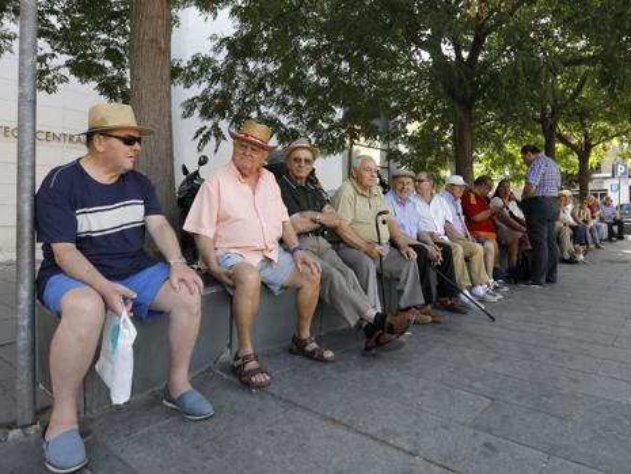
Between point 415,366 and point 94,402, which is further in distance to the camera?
point 415,366

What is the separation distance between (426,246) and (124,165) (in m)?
2.93

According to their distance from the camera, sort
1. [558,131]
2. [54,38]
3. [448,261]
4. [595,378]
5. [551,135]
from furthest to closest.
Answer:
[558,131] → [551,135] → [54,38] → [448,261] → [595,378]

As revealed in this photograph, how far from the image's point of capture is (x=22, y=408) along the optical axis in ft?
7.95

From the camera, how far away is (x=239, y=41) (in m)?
7.41

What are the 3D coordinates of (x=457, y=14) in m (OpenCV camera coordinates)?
(1.51, -2.35, 5.13)

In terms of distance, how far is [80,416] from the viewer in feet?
8.52

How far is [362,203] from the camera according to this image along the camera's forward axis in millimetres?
4426

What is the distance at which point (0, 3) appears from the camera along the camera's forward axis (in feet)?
18.8

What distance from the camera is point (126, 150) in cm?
265

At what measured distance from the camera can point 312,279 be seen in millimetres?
3420

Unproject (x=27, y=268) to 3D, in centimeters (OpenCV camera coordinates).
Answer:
(-140, 15, 243)

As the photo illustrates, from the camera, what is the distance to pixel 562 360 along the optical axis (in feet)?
11.4

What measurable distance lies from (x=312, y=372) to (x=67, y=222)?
173 cm

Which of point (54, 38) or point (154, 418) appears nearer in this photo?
point (154, 418)

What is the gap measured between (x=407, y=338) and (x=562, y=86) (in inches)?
380

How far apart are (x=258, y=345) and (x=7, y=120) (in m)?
11.6

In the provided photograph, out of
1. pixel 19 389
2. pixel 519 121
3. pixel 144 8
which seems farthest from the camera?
pixel 519 121

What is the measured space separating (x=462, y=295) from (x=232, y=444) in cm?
340

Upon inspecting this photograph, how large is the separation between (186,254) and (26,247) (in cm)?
321

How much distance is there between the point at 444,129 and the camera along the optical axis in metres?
9.25

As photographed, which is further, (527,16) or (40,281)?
(527,16)

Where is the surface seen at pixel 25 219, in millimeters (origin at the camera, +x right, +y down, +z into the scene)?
(-1395, -85, 2406)
